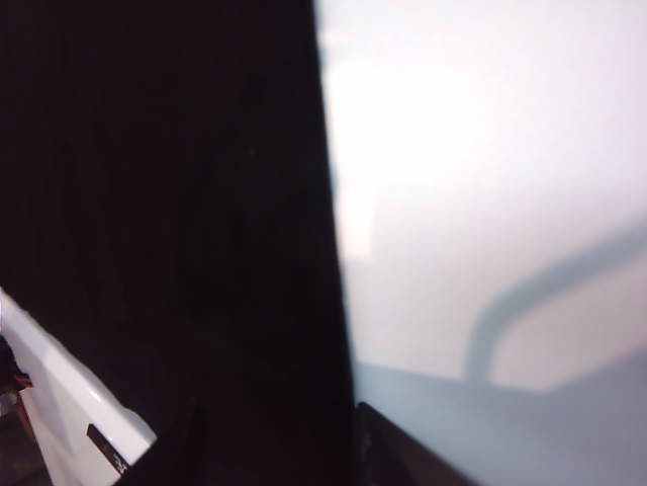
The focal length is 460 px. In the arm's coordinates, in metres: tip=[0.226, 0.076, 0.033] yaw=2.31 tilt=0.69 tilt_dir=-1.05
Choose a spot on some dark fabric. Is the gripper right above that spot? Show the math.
Dark fabric: pixel (167, 238)
Where the gripper would land: (337, 379)
Gap right in the image: about -0.066 m
Gap up in the image: about 0.017 m
Image right, in the arm's axes = (cos(yaw), sin(yaw)) = (cos(2.31), sin(2.31)) = (-0.674, 0.739)
Image up, in the arm's axes = (-sin(yaw), cos(yaw)) = (-0.739, -0.674)
Move = gap right * image right + gap up * image up = -0.066 * (-0.674, 0.739) + 0.017 * (-0.739, -0.674) = (0.032, -0.060) m
New position = tip + move = (0.226, 0.076) + (0.032, -0.060) = (0.258, 0.016) m
Length of the move = sqrt(0.032^2 + (-0.060)^2) = 0.068 m
Lined up (within 0.02 m)? 0.068 >= 0.02, so no
